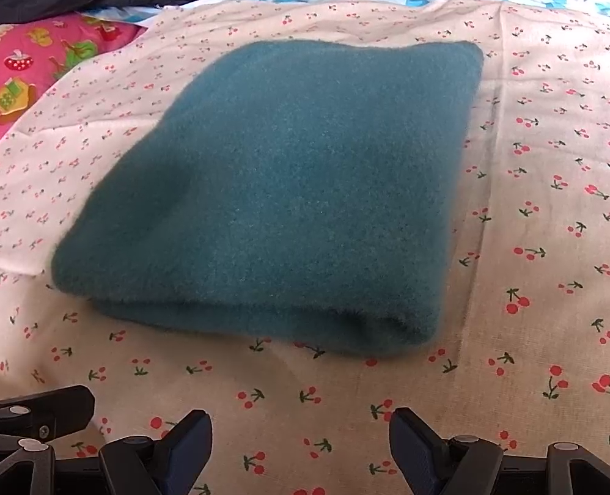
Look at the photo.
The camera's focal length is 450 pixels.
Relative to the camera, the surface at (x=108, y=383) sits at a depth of 0.215 m.
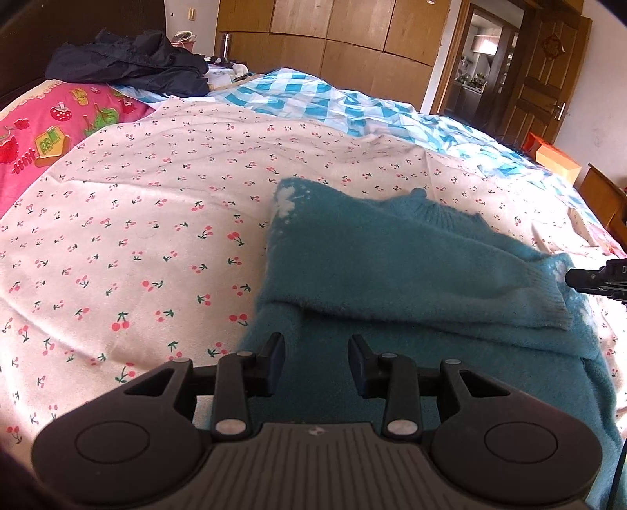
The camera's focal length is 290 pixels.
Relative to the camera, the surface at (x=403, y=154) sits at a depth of 0.456 m.
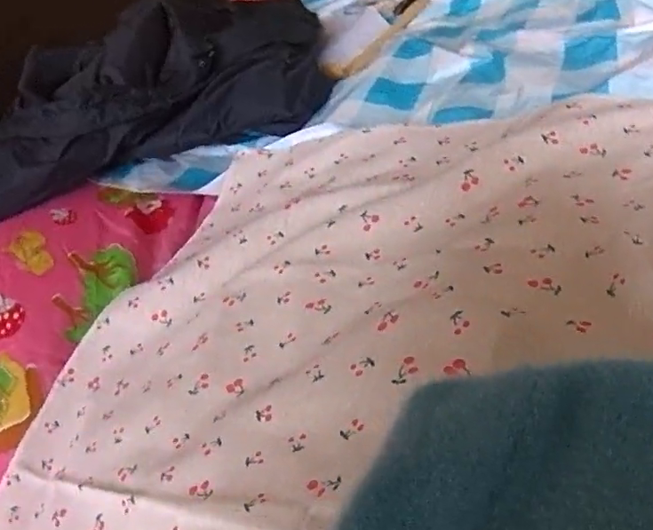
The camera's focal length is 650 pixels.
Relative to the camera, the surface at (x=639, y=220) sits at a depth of 0.353 m.
